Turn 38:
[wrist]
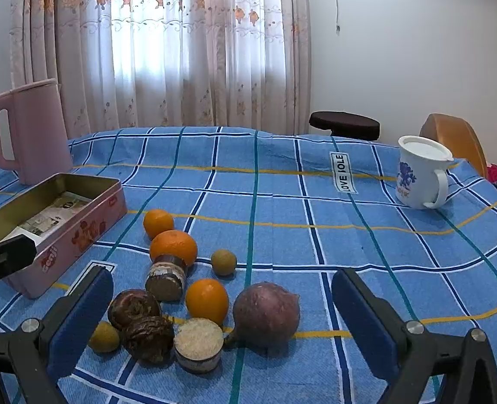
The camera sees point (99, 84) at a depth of 97.9cm.
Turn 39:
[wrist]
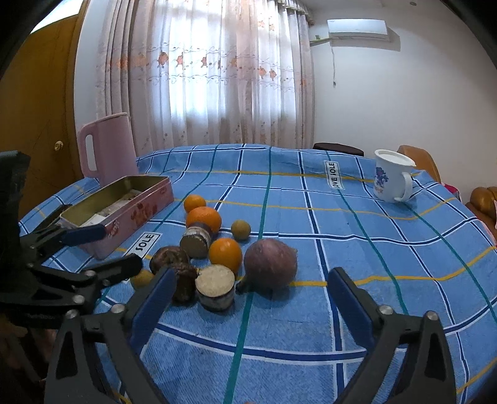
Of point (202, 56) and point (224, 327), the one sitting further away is point (202, 56).
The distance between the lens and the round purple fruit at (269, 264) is 14.8cm.
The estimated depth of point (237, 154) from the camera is 48.8cm.
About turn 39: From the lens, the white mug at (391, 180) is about 30.6cm away.
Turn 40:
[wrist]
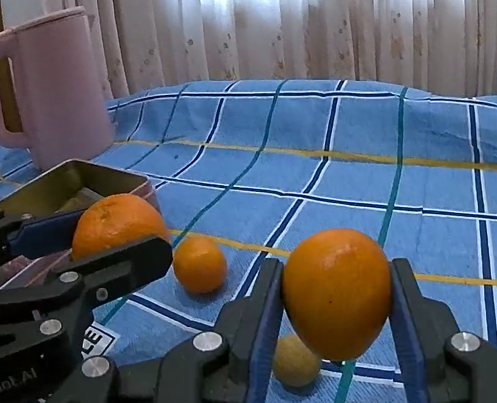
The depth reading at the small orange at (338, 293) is 10.1cm.
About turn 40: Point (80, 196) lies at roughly 39.1cm from the camera.
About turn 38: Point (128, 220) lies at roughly 32.6cm from the camera.
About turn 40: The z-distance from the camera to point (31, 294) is 10.6cm.
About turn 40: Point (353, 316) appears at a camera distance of 10.0cm.
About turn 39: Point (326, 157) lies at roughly 43.9cm from the camera.
